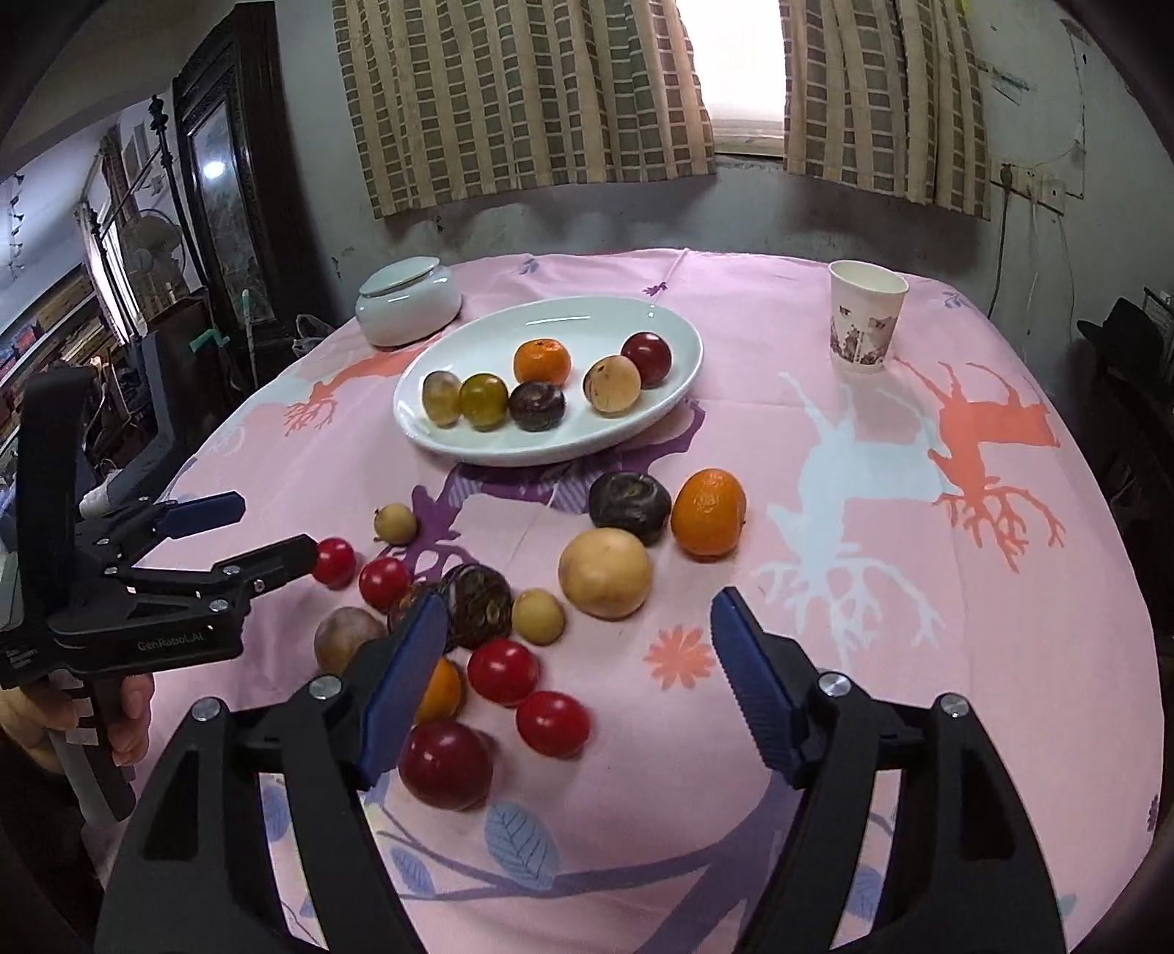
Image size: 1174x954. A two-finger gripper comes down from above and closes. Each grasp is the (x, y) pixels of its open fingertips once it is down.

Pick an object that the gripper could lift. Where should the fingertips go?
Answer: [[558, 551], [661, 613]]

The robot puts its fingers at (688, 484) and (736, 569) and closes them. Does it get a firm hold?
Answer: Yes

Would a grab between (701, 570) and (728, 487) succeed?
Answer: Yes

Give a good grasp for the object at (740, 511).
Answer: [[652, 520], [762, 528]]

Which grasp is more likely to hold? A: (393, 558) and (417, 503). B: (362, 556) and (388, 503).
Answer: A

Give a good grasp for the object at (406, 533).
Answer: [[380, 561], [425, 504]]

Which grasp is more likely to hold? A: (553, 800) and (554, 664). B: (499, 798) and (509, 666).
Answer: A

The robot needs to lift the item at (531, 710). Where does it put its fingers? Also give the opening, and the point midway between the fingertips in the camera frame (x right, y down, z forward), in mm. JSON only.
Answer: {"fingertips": [[516, 765], [599, 692]], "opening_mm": 49, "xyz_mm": [-10, 107, 172]}

